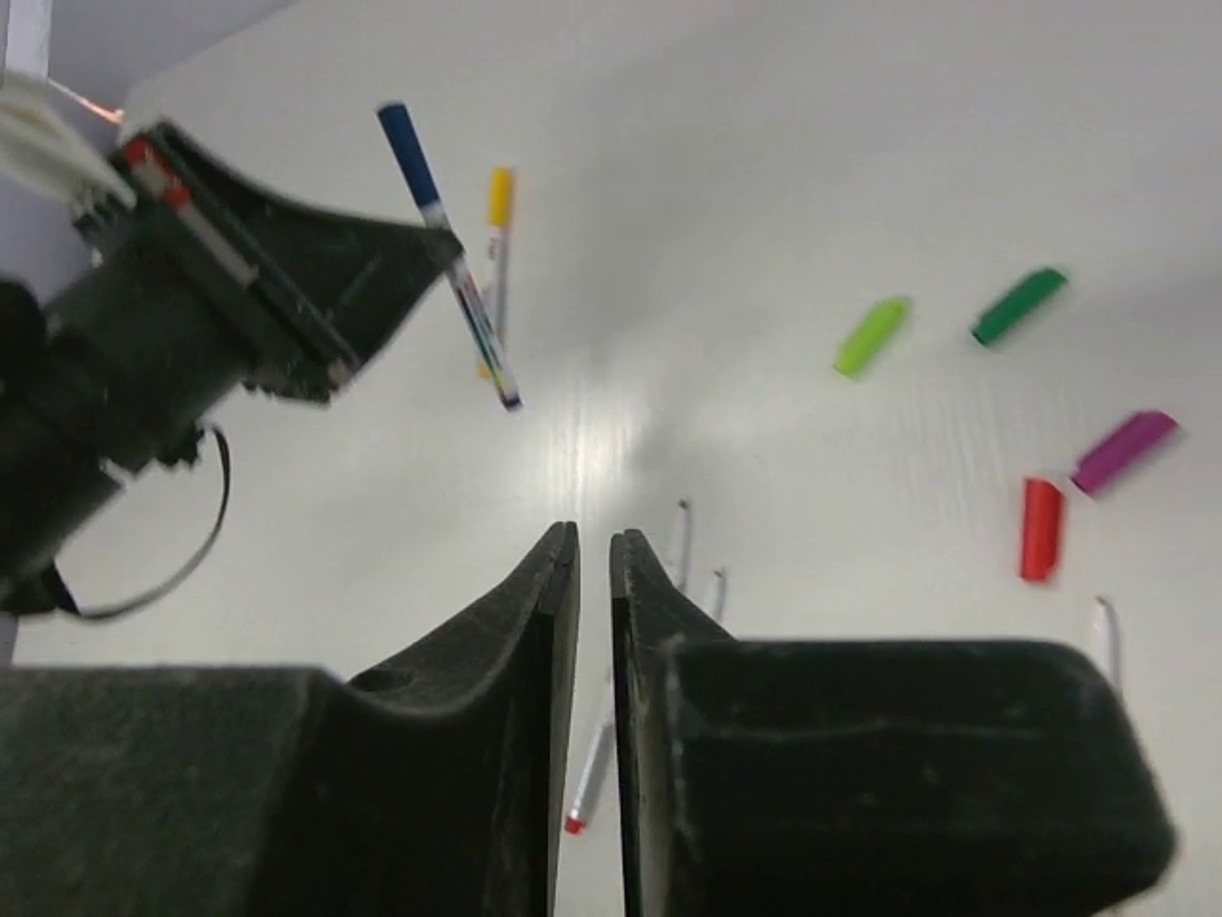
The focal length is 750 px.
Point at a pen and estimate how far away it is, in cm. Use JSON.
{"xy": [396, 123], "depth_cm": 30.0}
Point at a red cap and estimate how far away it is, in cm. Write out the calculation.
Pixel: (1041, 497)
Edges: (1038, 582), (1045, 481)
Size in the image = √((1045 - 1038)² + (582 - 481)²) = 101 px
Actual size ≈ 4.1 cm
Depth = focal length · actual size / size in the image = 750 · 4.1 / 101 = 30.4 cm
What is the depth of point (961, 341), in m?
0.341
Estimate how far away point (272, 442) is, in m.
0.530
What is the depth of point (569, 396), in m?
0.428
